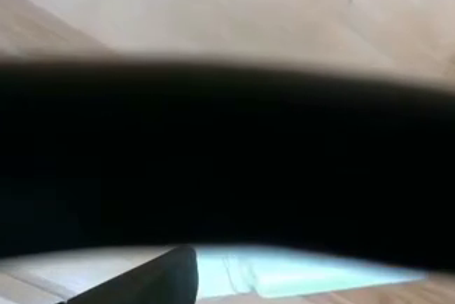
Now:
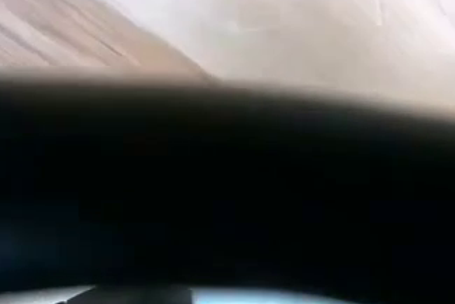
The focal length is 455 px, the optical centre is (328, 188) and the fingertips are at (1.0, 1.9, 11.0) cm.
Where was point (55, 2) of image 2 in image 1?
[47, 34]
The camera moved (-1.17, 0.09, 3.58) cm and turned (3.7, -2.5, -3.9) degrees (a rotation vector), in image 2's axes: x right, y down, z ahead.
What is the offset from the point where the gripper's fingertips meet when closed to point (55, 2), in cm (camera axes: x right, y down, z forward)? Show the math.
Same point in image 1: (47, 34)
Lens distortion: small
Without the rotation = (47, 34) rotated by (-3.7, 2.5, 3.9) degrees = (89, 52)
Parallax in y = 52 - 2 = 50 px
Pixels from centre = 52 - 188 = -136 px
Depth = (focal length · move down - pixels from centre · move ahead) / parallax = (455 · 0.09 - (-136) · 3.58) / 50 = (40.95 - (-486.88)) / 50 = 527.83 / 50 = 10.6 cm
Right of the camera ≈ -6.5 cm
Down from the camera ≈ -4.4 cm
Offset = (right, down, depth) - fingertips = (-6.5, -4.4, 10.6) - (1.0, 1.9, 11.0) = (-7.5, -6.3, -0.4) cm
Between the fingers? no
